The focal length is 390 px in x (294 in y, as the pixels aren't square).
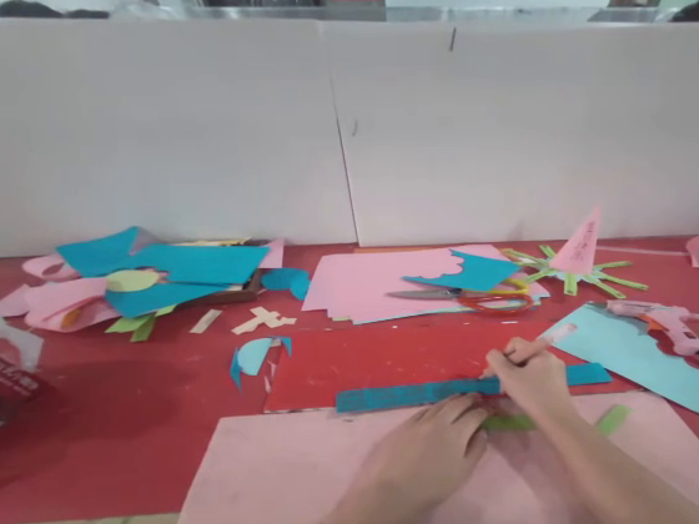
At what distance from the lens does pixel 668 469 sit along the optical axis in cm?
26.9

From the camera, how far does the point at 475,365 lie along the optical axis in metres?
0.410

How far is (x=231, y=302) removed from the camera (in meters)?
0.615

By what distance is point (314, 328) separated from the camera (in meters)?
0.527

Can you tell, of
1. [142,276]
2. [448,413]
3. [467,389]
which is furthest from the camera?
[142,276]

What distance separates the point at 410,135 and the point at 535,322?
1.373 feet

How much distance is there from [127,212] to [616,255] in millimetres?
883

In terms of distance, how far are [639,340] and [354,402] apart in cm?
36.6

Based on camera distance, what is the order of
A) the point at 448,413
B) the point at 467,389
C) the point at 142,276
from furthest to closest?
the point at 142,276 > the point at 467,389 > the point at 448,413

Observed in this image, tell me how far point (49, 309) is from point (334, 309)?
0.381 metres

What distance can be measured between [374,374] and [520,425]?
0.555ft

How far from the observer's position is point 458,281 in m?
0.596

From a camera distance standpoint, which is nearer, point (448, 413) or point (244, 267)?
point (448, 413)

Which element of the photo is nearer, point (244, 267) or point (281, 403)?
point (281, 403)

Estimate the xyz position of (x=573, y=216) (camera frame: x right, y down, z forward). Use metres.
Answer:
(0.411, -0.113, 0.689)

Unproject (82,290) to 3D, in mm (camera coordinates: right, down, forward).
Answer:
(-371, 61, 632)

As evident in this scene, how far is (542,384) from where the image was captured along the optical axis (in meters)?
0.321

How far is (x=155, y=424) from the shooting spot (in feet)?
1.321

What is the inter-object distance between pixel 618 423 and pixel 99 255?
2.652ft

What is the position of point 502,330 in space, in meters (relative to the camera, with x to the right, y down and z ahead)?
(0.198, 0.115, 0.473)

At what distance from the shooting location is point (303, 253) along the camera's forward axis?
74.4 cm

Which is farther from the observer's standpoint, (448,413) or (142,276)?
(142,276)

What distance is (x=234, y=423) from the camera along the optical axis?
385mm
